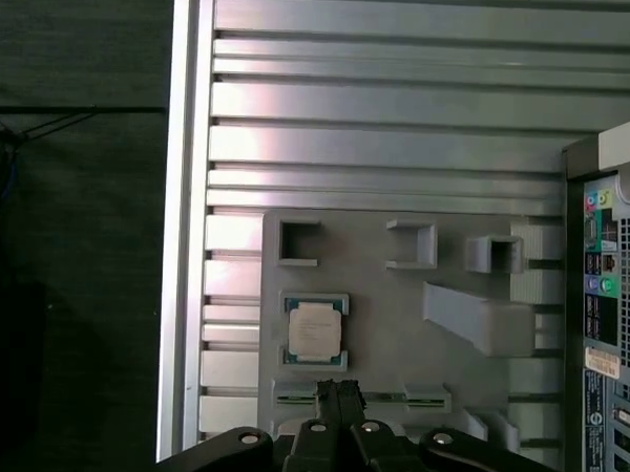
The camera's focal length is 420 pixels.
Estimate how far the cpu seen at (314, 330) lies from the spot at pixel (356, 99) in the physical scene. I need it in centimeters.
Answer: It comes to 20.7 cm.
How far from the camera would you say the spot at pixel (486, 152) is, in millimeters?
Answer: It's roughly 375 mm from the lens.
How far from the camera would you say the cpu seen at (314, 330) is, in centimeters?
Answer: Depth: 34.5 cm.
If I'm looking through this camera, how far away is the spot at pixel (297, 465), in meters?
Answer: Its depth is about 0.090 m.
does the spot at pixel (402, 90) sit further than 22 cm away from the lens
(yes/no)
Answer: Yes
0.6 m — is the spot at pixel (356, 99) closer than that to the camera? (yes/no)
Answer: Yes
